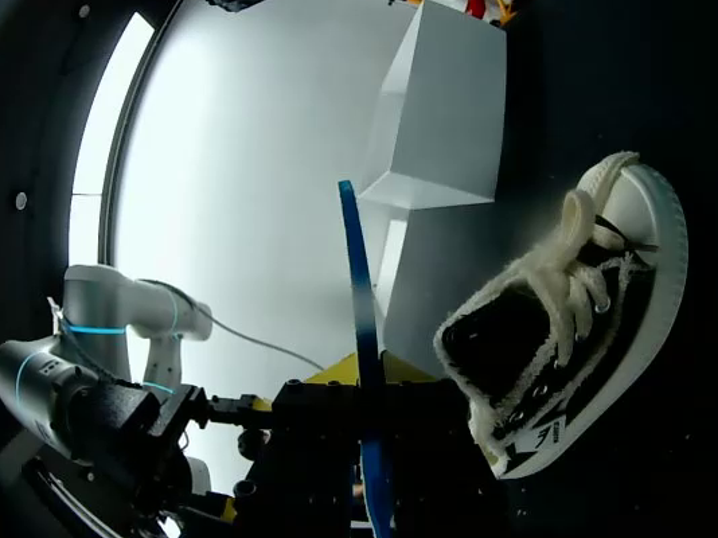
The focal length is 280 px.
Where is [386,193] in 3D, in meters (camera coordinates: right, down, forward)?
(0.047, -0.131, 0.478)

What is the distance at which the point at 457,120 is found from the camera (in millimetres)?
300

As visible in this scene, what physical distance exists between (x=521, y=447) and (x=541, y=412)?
0.039 meters

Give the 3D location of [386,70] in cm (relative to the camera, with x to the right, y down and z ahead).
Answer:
(14.8, -116.0, 137.0)

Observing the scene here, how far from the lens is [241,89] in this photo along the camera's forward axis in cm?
131.3

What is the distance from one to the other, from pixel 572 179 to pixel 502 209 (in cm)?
11.5

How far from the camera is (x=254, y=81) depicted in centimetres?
131.2

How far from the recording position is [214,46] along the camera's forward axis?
121.6 centimetres

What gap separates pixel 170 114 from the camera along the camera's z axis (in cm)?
128.1

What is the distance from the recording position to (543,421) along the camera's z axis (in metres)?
0.120

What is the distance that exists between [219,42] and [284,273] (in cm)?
156.8

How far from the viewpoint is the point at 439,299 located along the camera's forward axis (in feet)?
1.475

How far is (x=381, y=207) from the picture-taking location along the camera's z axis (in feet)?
5.035

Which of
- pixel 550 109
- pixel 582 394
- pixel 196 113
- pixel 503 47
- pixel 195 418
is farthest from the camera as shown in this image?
pixel 196 113

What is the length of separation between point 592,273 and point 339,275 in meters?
1.503

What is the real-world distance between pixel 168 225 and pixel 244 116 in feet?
2.560

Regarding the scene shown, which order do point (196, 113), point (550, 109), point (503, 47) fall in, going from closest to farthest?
point (550, 109) → point (503, 47) → point (196, 113)

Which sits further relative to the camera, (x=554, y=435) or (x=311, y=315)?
(x=311, y=315)

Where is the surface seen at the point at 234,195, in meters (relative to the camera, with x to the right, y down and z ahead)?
(-0.695, -0.397, 1.438)

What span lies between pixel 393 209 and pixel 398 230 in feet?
0.632

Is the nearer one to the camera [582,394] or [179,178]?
[582,394]

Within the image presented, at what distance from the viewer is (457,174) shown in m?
0.313
